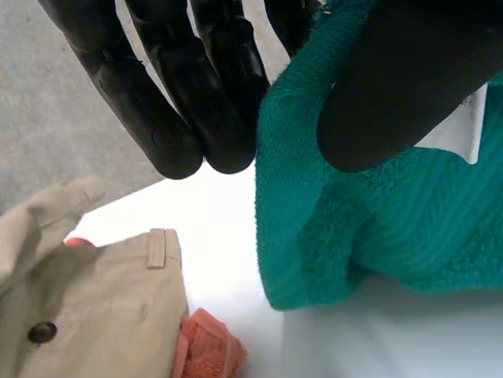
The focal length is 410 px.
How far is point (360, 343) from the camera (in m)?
0.232
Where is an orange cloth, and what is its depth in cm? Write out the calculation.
Location: (206, 366)
Opposite edges: (175, 364), (236, 377)
Span in the image = √((236 − 175)² + (377 − 364)²) = 62 px
True span ≈ 3.5 cm
Distance = focal length × true span / span in the image = 410 × 3.5 / 62 = 23.1 cm
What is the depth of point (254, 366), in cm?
24.3
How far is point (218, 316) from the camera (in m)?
0.294
